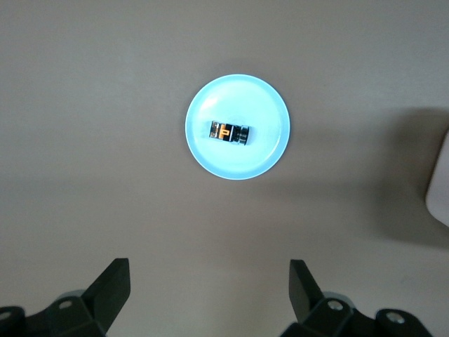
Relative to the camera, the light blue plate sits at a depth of 48.4 cm.
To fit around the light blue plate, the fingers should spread 18.6 cm.
